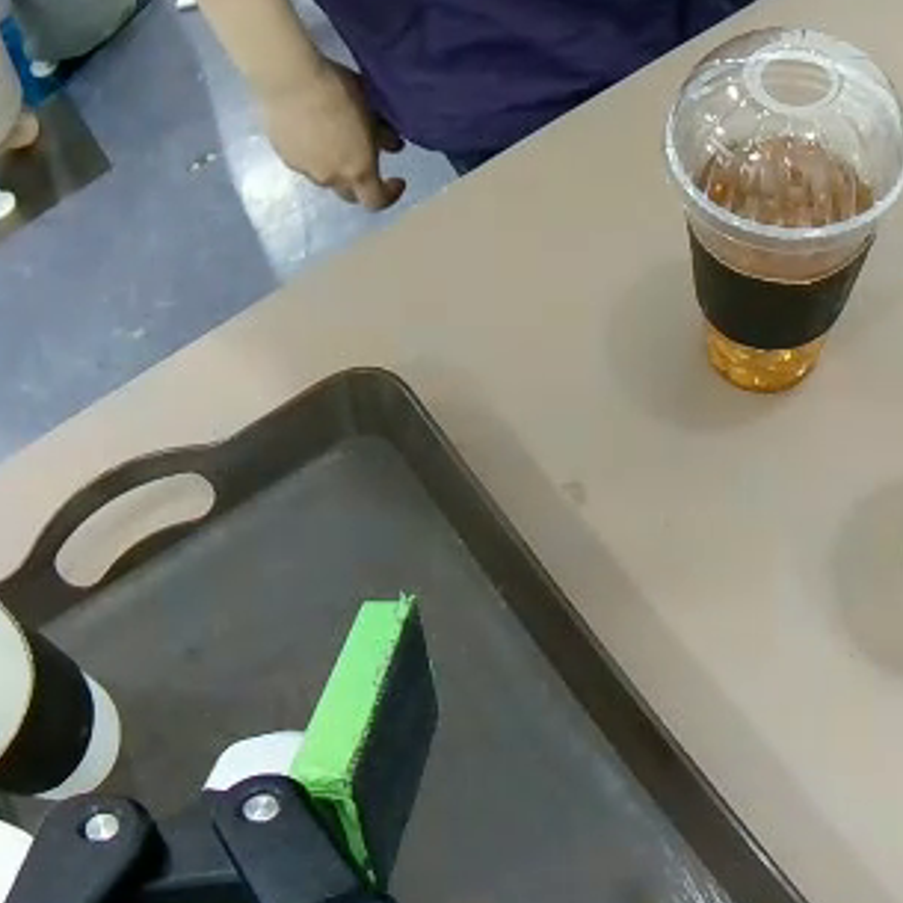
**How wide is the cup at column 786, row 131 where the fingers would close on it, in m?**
Roughly 0.083m.

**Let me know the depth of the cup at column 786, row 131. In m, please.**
Roughly 0.369m from the viewpoint.

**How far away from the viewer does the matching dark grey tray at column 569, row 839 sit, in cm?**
Looks like 39.0cm.

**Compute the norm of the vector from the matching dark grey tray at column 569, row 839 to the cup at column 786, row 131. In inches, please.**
Just about 11.2in.

